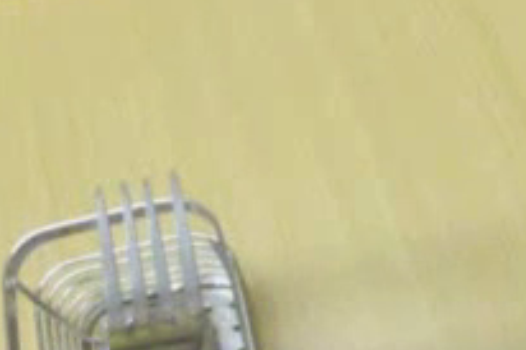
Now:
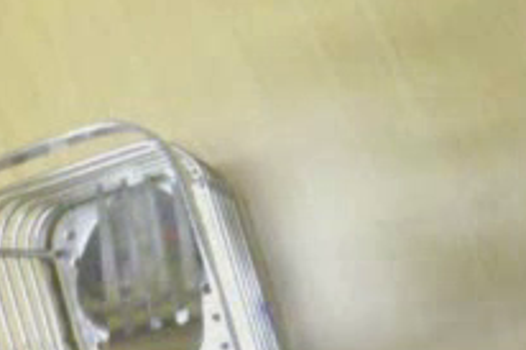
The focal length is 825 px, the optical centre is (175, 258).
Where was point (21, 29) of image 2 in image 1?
[90, 166]
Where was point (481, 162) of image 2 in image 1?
[457, 298]
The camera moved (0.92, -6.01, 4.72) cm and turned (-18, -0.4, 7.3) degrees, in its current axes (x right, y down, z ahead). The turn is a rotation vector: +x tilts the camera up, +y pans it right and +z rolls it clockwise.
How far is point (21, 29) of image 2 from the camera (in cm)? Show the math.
Match in image 1: (90, 166)
Lens distortion: too large to triangulate
Depth ≈ 31.4 cm
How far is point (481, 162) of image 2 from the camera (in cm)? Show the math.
Match in image 1: (457, 298)
Lens distortion: too large to triangulate
Depth ≈ 26.9 cm
